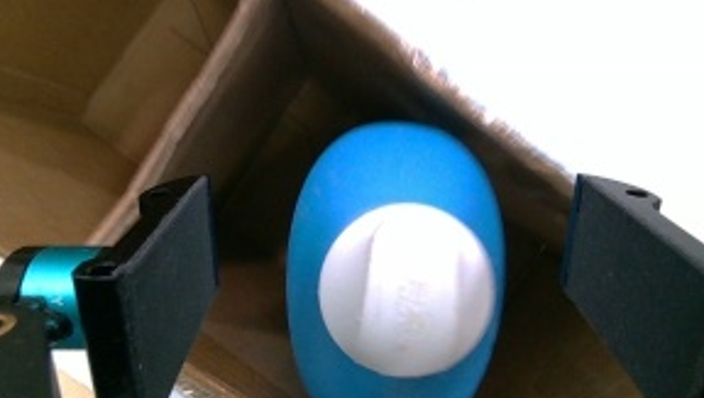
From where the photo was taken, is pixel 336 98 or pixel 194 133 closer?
pixel 194 133

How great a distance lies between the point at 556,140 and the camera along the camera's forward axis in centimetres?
28.9

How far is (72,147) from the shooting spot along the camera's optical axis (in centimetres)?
23.2

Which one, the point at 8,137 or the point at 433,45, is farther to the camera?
the point at 433,45

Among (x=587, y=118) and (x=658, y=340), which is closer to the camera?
(x=658, y=340)

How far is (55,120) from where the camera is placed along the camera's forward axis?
251 mm

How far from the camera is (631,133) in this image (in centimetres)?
28.9

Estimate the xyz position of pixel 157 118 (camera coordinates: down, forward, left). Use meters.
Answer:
(-0.044, 0.286, 0.105)

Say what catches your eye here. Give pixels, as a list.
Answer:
- rounded blue plastic bottle (394,282)

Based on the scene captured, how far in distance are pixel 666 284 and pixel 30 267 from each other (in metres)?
0.09

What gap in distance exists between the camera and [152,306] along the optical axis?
76mm

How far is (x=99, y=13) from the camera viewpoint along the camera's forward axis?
243 millimetres

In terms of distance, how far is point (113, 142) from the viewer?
0.933ft

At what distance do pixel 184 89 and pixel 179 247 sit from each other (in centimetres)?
21.7

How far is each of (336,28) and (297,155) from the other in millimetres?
146

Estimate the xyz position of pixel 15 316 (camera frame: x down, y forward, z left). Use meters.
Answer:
(0.015, 0.065, 0.042)

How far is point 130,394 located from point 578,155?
0.27 m

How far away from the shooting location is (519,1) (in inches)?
11.30
